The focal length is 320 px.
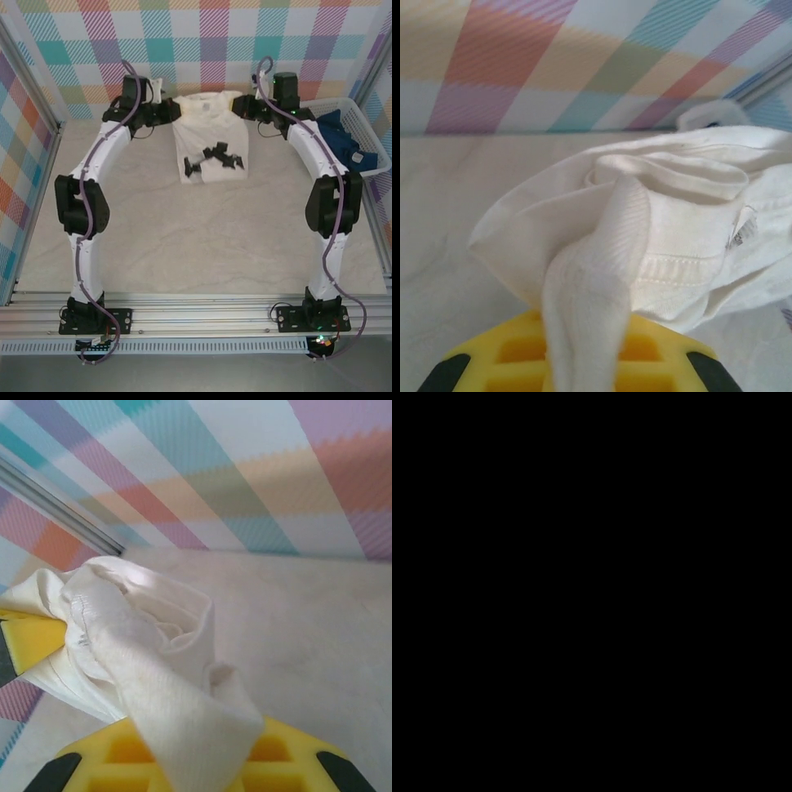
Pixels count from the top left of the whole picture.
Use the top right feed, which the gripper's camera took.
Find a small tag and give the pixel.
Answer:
(742, 233)

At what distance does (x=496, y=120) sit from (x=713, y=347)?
0.444 meters

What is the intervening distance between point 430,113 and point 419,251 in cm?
14.2

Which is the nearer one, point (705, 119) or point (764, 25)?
point (764, 25)

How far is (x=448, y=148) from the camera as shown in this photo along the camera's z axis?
1.149 ft

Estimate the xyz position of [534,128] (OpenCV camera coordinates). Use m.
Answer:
(-0.087, -0.095, 0.446)

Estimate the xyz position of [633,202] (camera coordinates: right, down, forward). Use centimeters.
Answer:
(0.9, 0.2, 8.2)

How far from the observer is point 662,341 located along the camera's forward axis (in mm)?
69

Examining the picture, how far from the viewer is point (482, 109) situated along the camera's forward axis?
356 mm

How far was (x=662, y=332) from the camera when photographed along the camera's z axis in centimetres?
7.2

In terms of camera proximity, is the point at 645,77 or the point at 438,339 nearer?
the point at 438,339

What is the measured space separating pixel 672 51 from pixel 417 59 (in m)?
0.305

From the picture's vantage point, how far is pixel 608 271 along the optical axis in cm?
7.0

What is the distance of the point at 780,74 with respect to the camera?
0.623 metres

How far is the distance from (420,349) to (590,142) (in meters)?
0.353

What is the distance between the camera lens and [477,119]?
0.368 metres

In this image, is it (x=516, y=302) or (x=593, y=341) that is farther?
(x=516, y=302)

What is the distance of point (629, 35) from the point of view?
0.349 m
